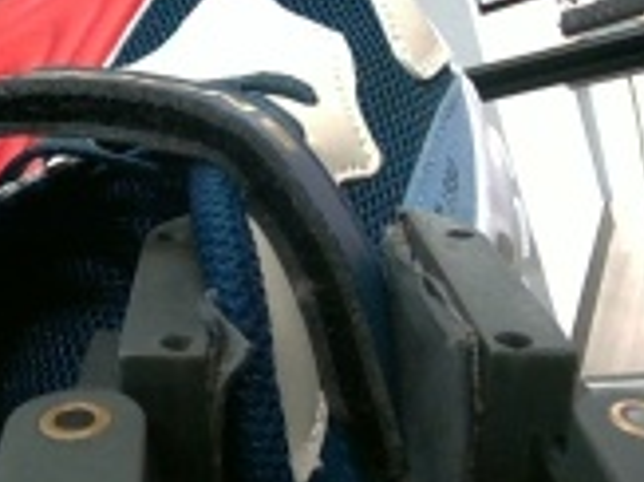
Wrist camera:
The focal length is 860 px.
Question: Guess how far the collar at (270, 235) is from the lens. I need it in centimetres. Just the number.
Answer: 9.1

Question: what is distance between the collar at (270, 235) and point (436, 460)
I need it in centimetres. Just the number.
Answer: 2.8

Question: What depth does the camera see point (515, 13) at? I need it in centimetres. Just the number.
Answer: 159.7

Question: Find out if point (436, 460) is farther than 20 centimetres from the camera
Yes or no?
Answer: No

